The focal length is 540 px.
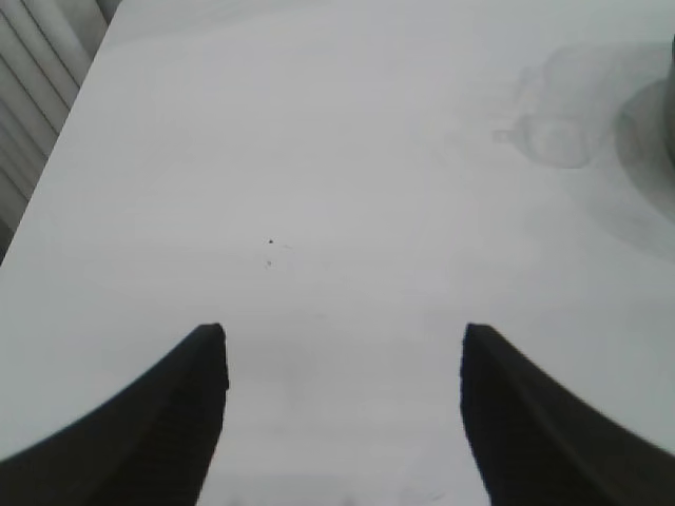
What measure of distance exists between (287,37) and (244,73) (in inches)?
2.64

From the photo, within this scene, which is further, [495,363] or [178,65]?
[178,65]

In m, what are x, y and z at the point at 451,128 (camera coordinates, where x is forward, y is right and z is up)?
(0.478, 0.094, 0.097)

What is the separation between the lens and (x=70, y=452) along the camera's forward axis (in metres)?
0.07

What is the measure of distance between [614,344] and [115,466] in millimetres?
358

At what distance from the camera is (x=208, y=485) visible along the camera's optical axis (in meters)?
0.31

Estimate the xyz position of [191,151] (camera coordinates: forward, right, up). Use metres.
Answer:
(0.468, -0.131, 0.075)

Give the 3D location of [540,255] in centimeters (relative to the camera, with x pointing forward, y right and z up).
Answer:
(40.0, 14.4, -1.2)

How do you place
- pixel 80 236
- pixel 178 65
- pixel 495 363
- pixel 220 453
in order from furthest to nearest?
pixel 178 65, pixel 80 236, pixel 220 453, pixel 495 363

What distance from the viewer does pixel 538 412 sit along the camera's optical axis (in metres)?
0.09

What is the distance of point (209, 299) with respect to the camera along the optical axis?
38.4 cm

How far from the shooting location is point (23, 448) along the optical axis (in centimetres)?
32.9

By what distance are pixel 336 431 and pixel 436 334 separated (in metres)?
0.09

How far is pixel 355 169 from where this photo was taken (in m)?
0.45

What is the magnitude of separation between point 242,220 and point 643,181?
32.1 centimetres

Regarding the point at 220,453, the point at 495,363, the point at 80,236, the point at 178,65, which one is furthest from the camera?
the point at 178,65

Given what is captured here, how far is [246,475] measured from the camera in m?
0.32

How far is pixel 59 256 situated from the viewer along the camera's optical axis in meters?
0.41

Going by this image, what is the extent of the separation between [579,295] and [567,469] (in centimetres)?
33.6

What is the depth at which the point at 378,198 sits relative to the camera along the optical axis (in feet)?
1.42

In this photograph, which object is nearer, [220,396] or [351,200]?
[220,396]

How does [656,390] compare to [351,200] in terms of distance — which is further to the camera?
[351,200]

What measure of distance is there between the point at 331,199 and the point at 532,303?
0.17 meters
